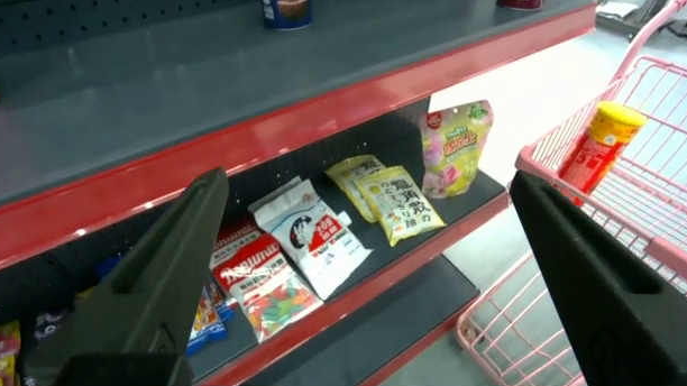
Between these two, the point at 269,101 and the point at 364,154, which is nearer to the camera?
the point at 269,101

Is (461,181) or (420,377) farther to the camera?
(420,377)

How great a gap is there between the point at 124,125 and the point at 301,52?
0.674 ft

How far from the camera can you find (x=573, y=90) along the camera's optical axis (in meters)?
2.411

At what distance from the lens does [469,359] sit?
1.061 metres

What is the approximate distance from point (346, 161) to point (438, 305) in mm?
510

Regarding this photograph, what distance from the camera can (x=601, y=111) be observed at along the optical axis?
22.12 inches

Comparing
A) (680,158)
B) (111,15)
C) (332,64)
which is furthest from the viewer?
(680,158)

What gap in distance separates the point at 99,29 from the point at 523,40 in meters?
0.564

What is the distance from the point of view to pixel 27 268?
599mm

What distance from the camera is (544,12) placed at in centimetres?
51.4

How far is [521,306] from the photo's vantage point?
1.148m

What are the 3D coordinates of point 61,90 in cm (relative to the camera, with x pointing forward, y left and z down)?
(38.5, 29.7, -10.8)

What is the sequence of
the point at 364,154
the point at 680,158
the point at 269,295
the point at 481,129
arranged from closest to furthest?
the point at 269,295
the point at 481,129
the point at 364,154
the point at 680,158

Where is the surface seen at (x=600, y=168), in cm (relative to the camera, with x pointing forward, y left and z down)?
(58.1, -41.0, -3.8)

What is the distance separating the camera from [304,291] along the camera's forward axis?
0.648 meters

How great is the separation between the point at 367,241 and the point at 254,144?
0.442m

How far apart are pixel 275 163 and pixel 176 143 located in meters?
0.474

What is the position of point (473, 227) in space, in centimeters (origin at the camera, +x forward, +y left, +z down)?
(80.9, -28.7, 7.7)

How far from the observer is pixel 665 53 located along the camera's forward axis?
9.415 ft

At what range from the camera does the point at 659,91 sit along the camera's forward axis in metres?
2.436

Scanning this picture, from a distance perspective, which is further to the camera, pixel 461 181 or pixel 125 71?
pixel 461 181

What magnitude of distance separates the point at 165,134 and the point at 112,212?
77 millimetres
